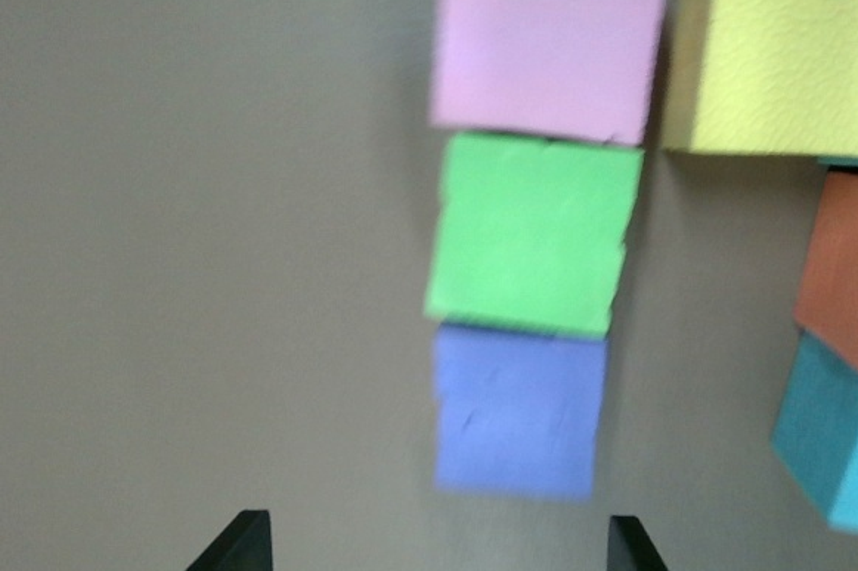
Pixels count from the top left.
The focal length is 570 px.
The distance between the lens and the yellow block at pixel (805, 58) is 15.4 cm.
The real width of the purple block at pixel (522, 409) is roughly 5.5 cm.
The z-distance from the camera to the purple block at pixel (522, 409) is 19.4 cm.
